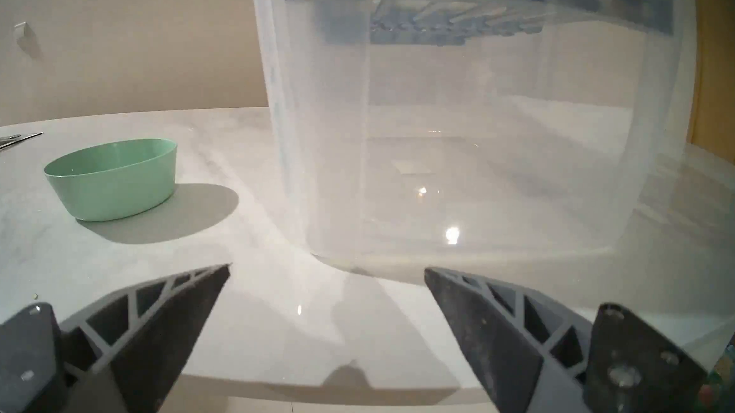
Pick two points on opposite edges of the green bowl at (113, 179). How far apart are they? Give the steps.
True size ≈ 9.9 cm
Edges: (54, 190), (175, 170)
Size in the image = √((175 − 54)² + (190 − 170)²) = 123 px
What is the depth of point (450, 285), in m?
0.092
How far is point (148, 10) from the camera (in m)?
1.044
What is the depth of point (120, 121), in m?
0.750
